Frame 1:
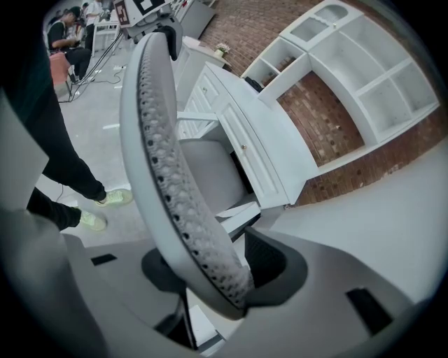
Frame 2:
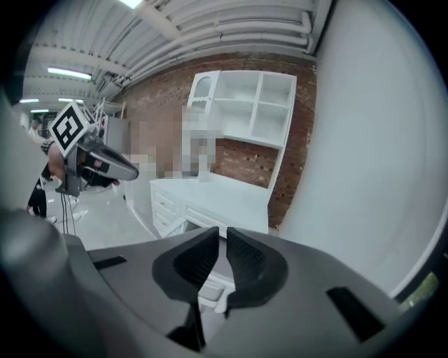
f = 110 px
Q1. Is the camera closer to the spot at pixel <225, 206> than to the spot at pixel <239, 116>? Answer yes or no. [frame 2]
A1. Yes.

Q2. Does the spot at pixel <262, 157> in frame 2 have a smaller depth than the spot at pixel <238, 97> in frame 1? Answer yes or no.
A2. No.

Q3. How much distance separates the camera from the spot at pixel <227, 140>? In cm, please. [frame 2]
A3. Roughly 120.9cm.

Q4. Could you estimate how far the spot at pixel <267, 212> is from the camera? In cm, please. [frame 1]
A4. Roughly 113.9cm.

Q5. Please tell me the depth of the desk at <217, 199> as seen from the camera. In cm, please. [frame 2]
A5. Roughly 80.7cm.

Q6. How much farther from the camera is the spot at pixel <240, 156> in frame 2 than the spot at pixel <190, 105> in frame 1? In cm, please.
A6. 42.6cm.

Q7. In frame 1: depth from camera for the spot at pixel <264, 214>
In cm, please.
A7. Roughly 116.3cm.

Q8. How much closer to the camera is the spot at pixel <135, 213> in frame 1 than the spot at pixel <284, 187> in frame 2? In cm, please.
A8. 42.4cm.

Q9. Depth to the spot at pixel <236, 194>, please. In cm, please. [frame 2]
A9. Roughly 94.6cm.

